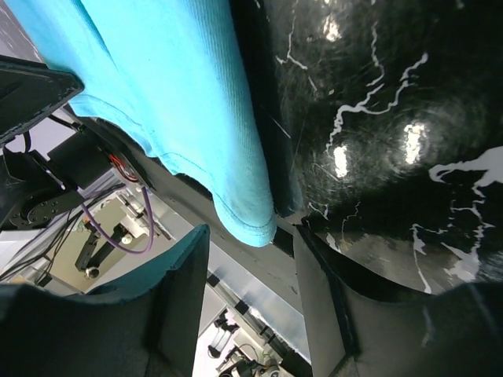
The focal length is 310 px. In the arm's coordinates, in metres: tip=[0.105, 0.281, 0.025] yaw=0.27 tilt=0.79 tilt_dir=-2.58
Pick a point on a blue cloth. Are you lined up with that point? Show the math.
Blue cloth: pixel (158, 64)
Spot straight below the gripper: (250, 231)
Offset right in the image ≈ -0.060 m
Offset up in the image ≈ 0.058 m
Image right, in the arm's axes = (cos(yaw), sin(yaw)) = (cos(0.27), sin(0.27)) = (0.964, 0.267)
Image up, in the arm's axes = (-sin(yaw), cos(yaw)) = (-0.267, 0.964)
Move = offset right · image right + offset up · image up = -0.060 · (0.964, 0.267) + 0.058 · (-0.267, 0.964) = (-0.073, 0.040) m
Goal = tip + move = (0.105, 0.281) + (-0.073, 0.040) = (0.032, 0.321) m
Length of the move = √((-0.073)² + 0.040²) = 0.083 m
Lined up (within 0.02 m)? 0.083 ≥ 0.02, so no
